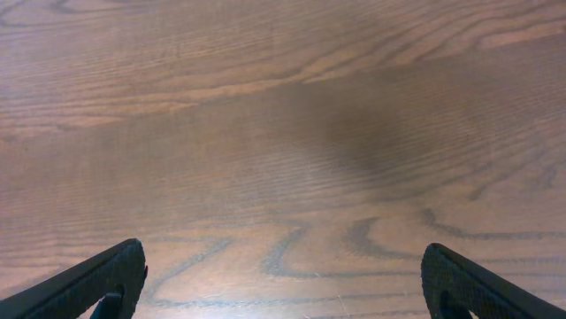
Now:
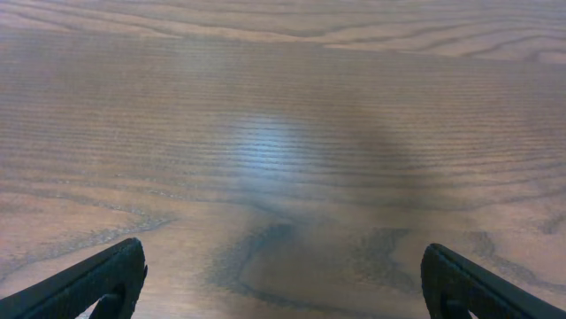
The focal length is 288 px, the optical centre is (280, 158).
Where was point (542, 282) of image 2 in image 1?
[465, 234]
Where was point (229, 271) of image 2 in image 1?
[271, 264]
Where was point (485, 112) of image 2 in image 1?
[432, 111]
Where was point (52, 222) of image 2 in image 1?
[166, 256]
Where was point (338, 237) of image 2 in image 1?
[332, 232]
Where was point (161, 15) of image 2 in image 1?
[178, 87]
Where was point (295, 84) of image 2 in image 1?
[287, 123]
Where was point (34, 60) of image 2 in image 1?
[111, 149]
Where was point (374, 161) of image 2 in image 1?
[350, 173]
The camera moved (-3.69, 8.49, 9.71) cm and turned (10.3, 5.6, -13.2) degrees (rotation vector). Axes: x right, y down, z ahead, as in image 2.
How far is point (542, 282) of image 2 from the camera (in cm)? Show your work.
Match in image 1: (465, 234)
Lens distortion: small
Without the rotation = (465, 234) rotated by (-10.3, -5.6, 13.2) degrees = (412, 326)
Disparity in x = 412 - 542 = -130 px
Pixels from centre = 412 - 280 = 132 px
Depth = (focal length * move right - pixels from centre * move ahead) / disparity = (288 * (-3.69) - 132 * 9.71) / (-130) = (-1062.72 - 1281.72) / (-130) = -2344.44 / (-130) = 18.0 cm
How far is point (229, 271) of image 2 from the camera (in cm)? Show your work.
Match in image 1: (271, 264)
Lens distortion: small
Without the rotation = (271, 264) rotated by (-10.3, -5.6, 13.2) degrees = (208, 320)
Disparity in y = 320 - 271 = 49 px
Pixels from centre = 320 - 158 = 162 px
Depth = (focal length * move down - pixels from centre * move ahead) / disparity = (288 * 8.49 - 162 * 9.71) / 49 = (2445.12 - 1573.02) / 49 = 872.1 / 49 = 17.8 cm
